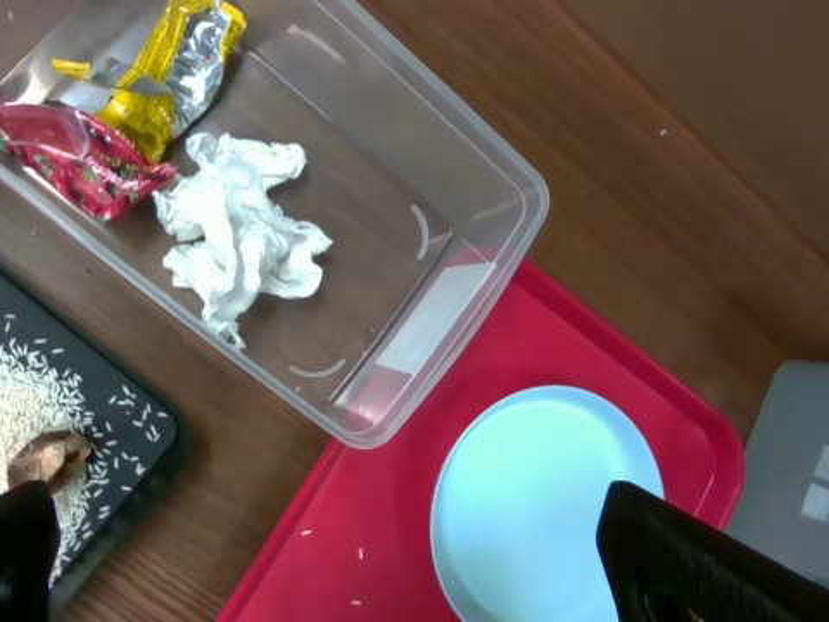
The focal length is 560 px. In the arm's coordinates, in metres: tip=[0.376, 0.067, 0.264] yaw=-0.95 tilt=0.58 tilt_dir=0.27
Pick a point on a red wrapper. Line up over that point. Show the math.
Red wrapper: at (64, 147)
Going straight down, the gripper lands at: (234, 399)
Offset right in the image ≈ -0.107 m
Offset up in the image ≈ 0.151 m
Image right, in the arm's axes = (cos(yaw), sin(yaw)) = (cos(-0.95), sin(-0.95)) = (0.582, -0.813)
Image up, in the arm's axes = (-sin(yaw), cos(yaw)) = (0.813, 0.582)
Move = offset right × image right + offset up × image up = -0.107 × (0.582, -0.813) + 0.151 × (0.813, 0.582) = (0.060, 0.175) m
Goal = tip + move = (0.376, 0.067) + (0.060, 0.175) = (0.436, 0.242) m
Length of the move = √(0.060² + 0.175²) = 0.185 m
Lined up before the move (within 0.02 m)? 0.185 ≥ 0.02, so no
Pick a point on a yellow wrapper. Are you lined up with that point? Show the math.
Yellow wrapper: at (173, 61)
Going straight down, the gripper lands at: (234, 399)
Offset right in the image ≈ -0.046 m
Offset up in the image ≈ 0.210 m
Image right, in the arm's axes = (cos(yaw), sin(yaw)) = (cos(-0.95), sin(-0.95)) = (0.582, -0.813)
Image up, in the arm's axes = (-sin(yaw), cos(yaw)) = (0.813, 0.582)
Move = offset right × image right + offset up × image up = -0.046 × (0.582, -0.813) + 0.210 × (0.813, 0.582) = (0.144, 0.160) m
Goal = tip + move = (0.376, 0.067) + (0.144, 0.160) = (0.520, 0.227) m
Length of the move = √(0.144² + 0.160²) = 0.215 m
Lined up (within 0.02 m)? 0.215 ≥ 0.02, so no
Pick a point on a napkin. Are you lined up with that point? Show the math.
Napkin: at (242, 234)
Going straight down, the gripper lands at: (234, 399)
Offset right in the image ≈ -0.001 m
Offset up in the image ≈ 0.098 m
Image right, in the arm's axes = (cos(yaw), sin(yaw)) = (cos(-0.95), sin(-0.95)) = (0.582, -0.813)
Image up, in the arm's axes = (-sin(yaw), cos(yaw)) = (0.813, 0.582)
Move = offset right × image right + offset up × image up = -0.001 × (0.582, -0.813) + 0.098 × (0.813, 0.582) = (0.079, 0.058) m
Goal = tip + move = (0.376, 0.067) + (0.079, 0.058) = (0.455, 0.125) m
Length of the move = √(0.079² + 0.058²) = 0.098 m
Lined up (within 0.02 m)? 0.098 ≥ 0.02, so no
